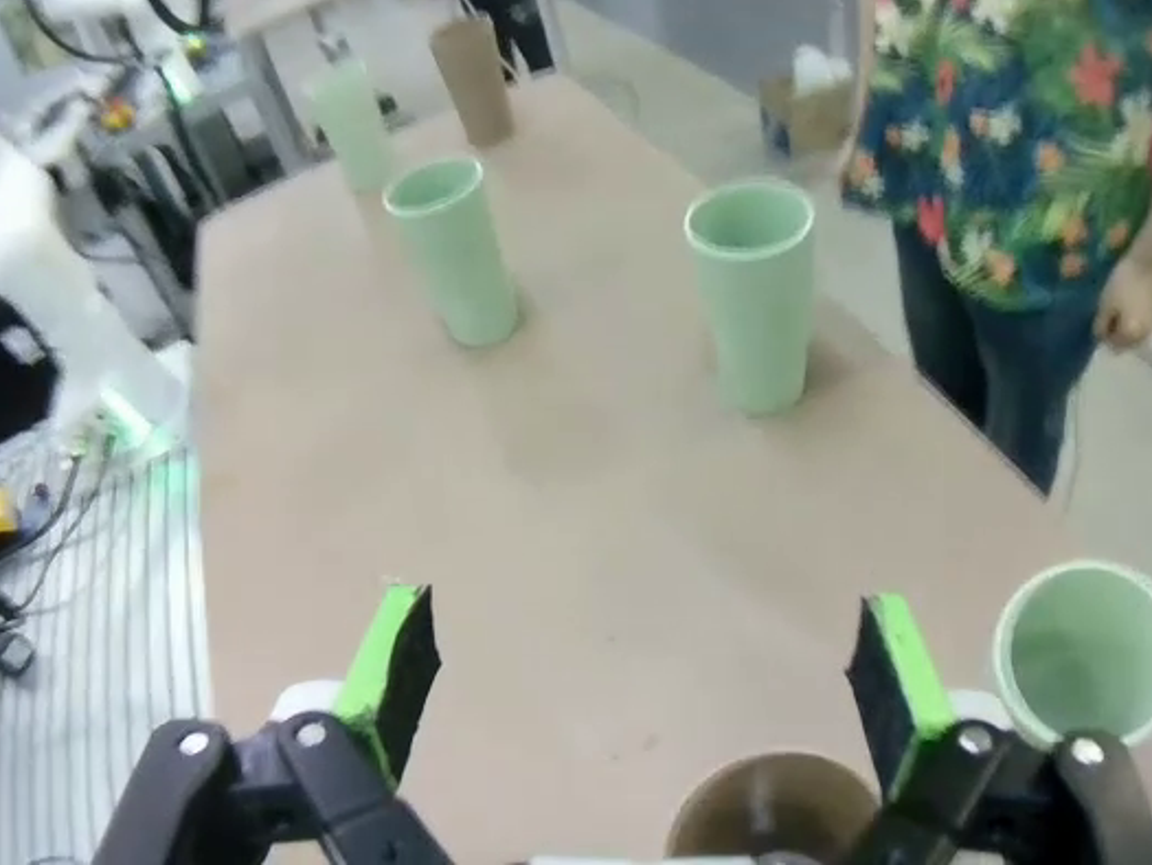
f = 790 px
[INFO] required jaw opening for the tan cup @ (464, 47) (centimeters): 7
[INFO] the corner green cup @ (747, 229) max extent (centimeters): 18
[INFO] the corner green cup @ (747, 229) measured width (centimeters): 8
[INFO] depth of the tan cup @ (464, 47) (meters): 0.94
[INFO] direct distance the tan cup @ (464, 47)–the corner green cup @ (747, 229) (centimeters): 55
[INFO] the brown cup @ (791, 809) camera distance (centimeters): 27
